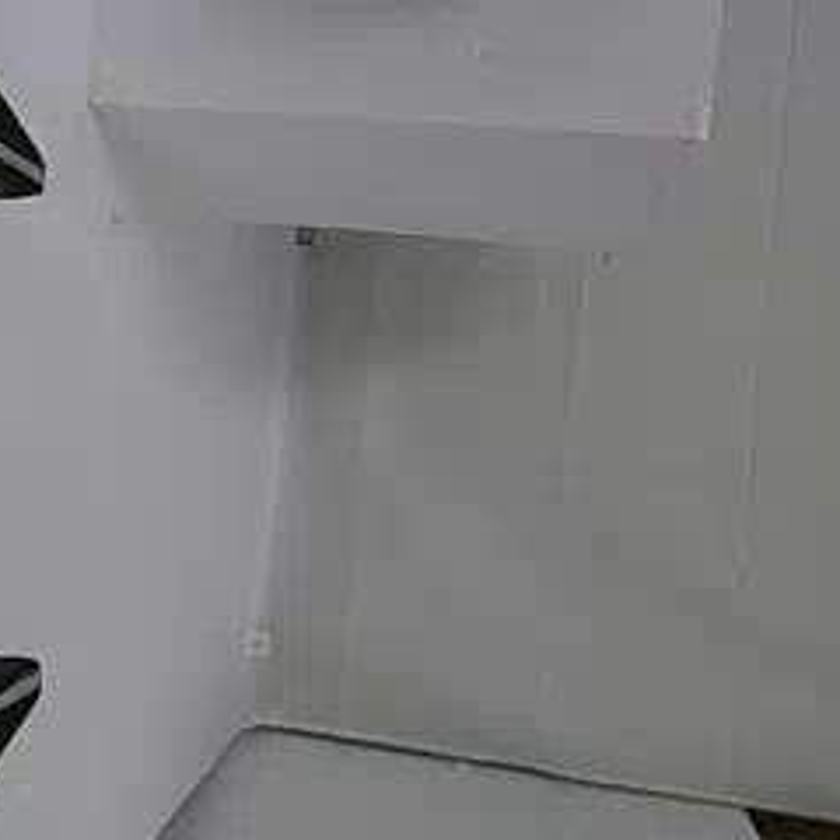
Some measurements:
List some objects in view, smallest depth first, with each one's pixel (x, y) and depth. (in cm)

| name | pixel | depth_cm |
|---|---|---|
| white panel | [645, 68] | 45.0 |
| white box | [505, 120] | 46.2 |

